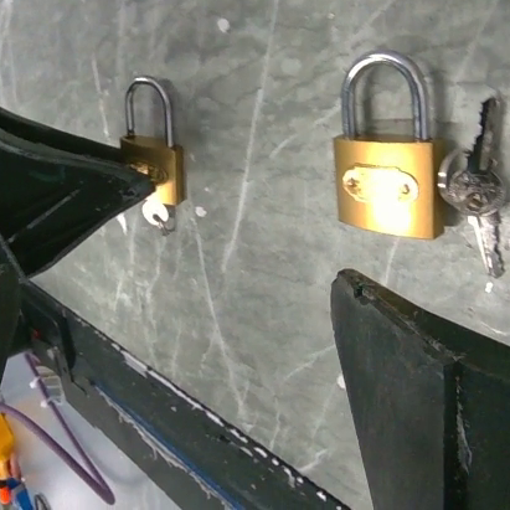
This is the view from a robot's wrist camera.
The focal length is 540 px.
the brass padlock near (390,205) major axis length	57 millimetres
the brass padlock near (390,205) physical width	35 millimetres
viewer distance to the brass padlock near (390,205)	173 millimetres
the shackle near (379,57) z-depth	164 millimetres
